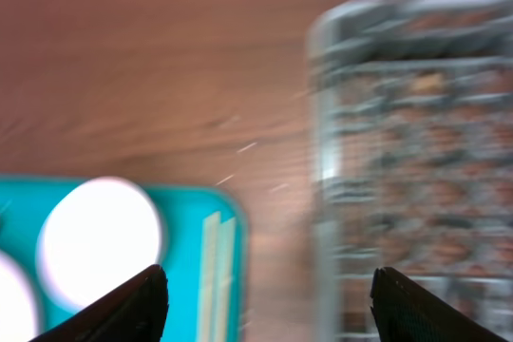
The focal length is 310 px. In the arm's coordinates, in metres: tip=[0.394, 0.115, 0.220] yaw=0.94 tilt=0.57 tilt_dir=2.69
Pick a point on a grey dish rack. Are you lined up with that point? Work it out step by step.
Grey dish rack: at (444, 142)
Where the gripper would land: (296, 233)
Gap right in the image ≈ 0.147 m
Gap up in the image ≈ 0.090 m
Image right, in the arm's axes = (cos(yaw), sin(yaw)) = (cos(0.94), sin(0.94)) = (0.590, 0.808)
Image up, in the arm's axes = (-sin(yaw), cos(yaw)) = (-0.808, 0.590)
Move = gap right × image right + gap up × image up = 0.147 × (0.590, 0.808) + 0.090 × (-0.808, 0.590) = (0.014, 0.172) m
New position = tip + move = (0.394, 0.115) + (0.014, 0.172) = (0.408, 0.287) m
Length of the move = √(0.014² + 0.172²) = 0.173 m
Lined up (within 0.02 m)? 0.173 ≥ 0.02, so no
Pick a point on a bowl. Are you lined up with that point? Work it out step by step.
Bowl: at (97, 237)
Where the gripper would land: (296, 233)
Gap right in the image ≈ -0.190 m
Gap up in the image ≈ -0.004 m
Image right, in the arm's axes = (cos(yaw), sin(yaw)) = (cos(0.94), sin(0.94)) = (0.590, 0.808)
Image up, in the arm's axes = (-sin(yaw), cos(yaw)) = (-0.808, 0.590)
Move = gap right × image right + gap up × image up = -0.190 × (0.590, 0.808) + (-0.004) × (-0.808, 0.590) = (-0.109, -0.156) m
New position = tip + move = (0.394, 0.115) + (-0.109, -0.156) = (0.285, -0.041) m
Length of the move = √((-0.109)² + (-0.156)²) = 0.190 m
Lined up (within 0.02 m)? 0.190 ≥ 0.02, so no
